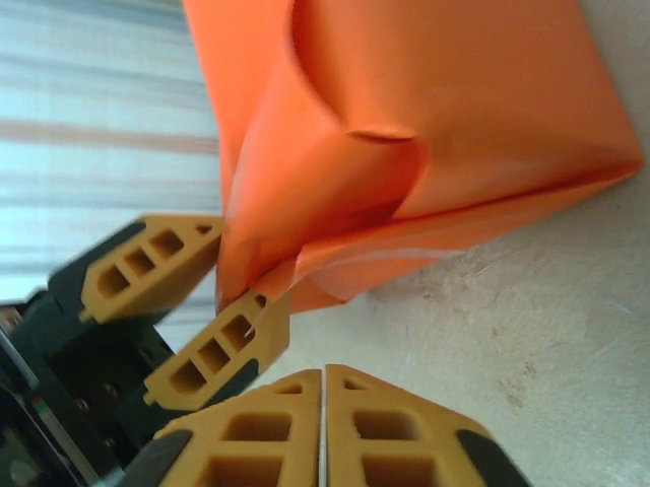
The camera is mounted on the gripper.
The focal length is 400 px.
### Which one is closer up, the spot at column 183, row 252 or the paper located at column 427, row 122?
the paper located at column 427, row 122

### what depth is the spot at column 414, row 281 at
175 mm

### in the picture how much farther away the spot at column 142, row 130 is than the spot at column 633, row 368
619 mm

